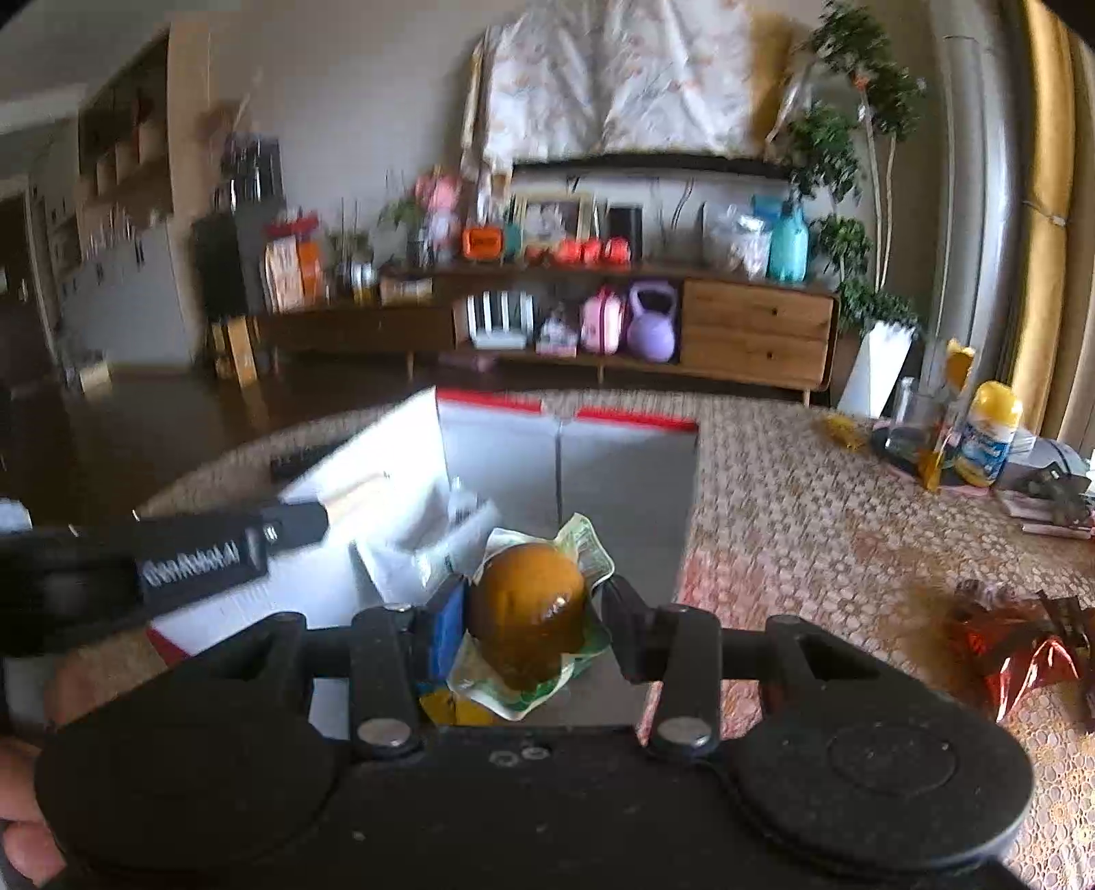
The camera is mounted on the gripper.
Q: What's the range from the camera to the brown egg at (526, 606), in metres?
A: Approx. 0.116 m.
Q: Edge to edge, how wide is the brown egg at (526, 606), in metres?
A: Approx. 0.029 m.
